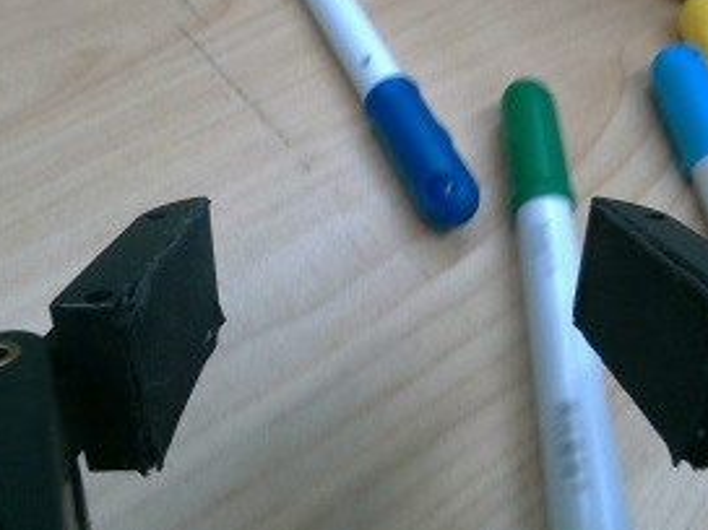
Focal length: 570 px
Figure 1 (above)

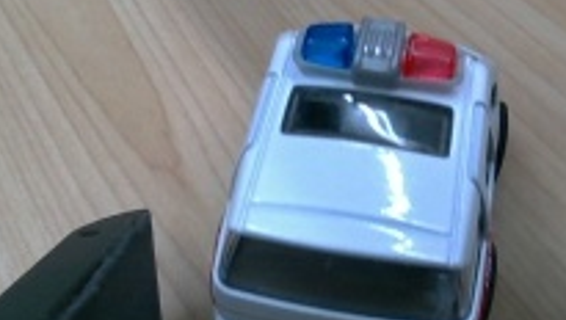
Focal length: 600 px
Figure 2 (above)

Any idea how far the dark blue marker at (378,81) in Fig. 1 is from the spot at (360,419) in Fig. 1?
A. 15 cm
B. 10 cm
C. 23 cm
B
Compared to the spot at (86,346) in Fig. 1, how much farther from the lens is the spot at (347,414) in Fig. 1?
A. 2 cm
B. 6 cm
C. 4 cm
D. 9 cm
B
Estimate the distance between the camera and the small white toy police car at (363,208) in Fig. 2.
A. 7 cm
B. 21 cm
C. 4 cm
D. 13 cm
A
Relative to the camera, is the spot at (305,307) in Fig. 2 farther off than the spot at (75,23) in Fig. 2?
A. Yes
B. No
B
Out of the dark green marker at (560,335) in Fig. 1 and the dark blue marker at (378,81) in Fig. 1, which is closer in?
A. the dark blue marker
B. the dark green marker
B
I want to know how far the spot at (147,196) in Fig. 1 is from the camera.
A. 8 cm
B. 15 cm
B
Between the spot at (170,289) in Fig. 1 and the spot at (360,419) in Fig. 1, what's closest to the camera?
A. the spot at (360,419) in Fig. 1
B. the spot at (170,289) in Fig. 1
B
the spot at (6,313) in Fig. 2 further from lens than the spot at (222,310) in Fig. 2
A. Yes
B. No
B
